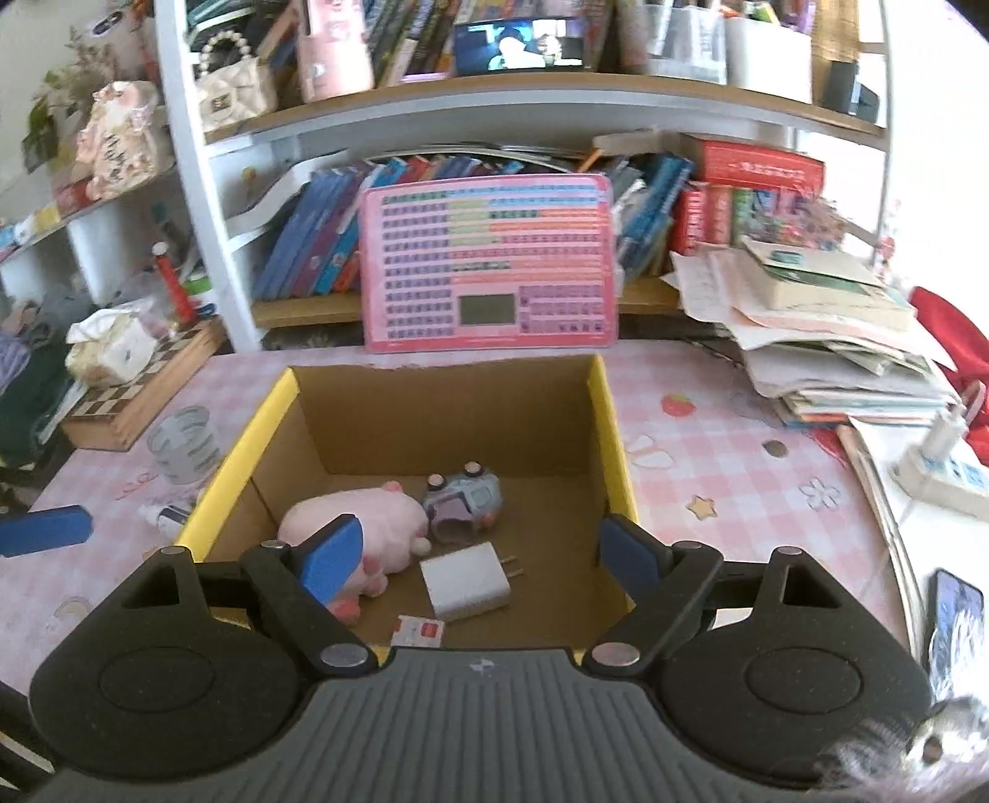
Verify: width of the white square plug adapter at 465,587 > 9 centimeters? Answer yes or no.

No

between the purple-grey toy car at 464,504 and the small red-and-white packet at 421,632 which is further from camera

The more distant is the purple-grey toy car.

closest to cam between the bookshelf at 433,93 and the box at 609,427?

It's the box.

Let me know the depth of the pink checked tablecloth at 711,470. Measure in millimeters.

Close to 370 millimeters.

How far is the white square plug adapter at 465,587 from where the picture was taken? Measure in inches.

Somewhere near 10.8 inches.

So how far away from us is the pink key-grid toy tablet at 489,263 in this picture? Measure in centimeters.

Its depth is about 53.8 centimeters.

